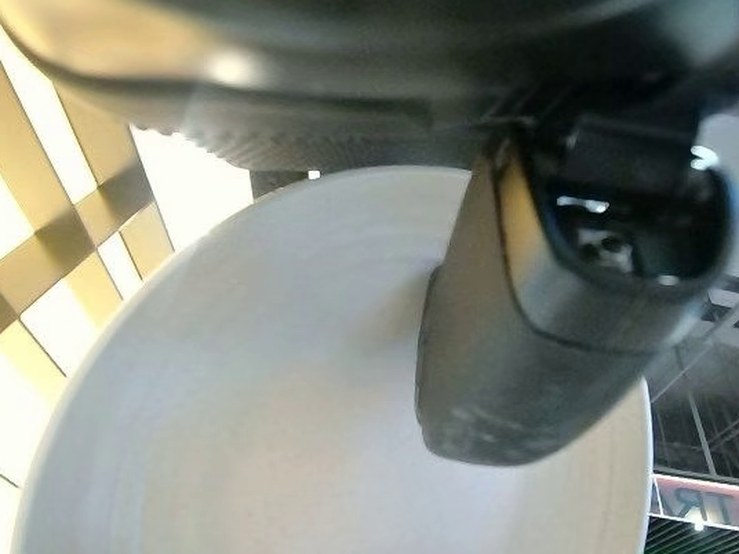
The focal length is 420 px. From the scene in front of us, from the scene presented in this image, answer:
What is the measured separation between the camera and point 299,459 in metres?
0.109

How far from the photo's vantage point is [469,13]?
5.5 cm

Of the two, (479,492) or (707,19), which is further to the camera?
(479,492)

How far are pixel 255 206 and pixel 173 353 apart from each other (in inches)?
1.33

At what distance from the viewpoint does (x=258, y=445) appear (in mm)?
105

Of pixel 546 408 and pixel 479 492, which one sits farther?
pixel 479 492

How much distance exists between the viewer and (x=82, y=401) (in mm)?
76

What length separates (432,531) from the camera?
0.401 ft

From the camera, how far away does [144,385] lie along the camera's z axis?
3.30 inches

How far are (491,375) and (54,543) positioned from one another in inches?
3.32

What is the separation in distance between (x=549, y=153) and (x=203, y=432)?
91 millimetres

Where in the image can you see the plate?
[284,421]

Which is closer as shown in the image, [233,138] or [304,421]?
[233,138]

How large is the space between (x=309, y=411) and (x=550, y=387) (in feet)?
0.215

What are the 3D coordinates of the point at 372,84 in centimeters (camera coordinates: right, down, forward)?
(0.1, -2.8, 6.2)

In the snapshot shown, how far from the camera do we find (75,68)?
84 mm

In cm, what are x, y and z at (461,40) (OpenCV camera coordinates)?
(1.3, -3.4, 6.0)

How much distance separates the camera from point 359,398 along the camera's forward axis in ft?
0.362
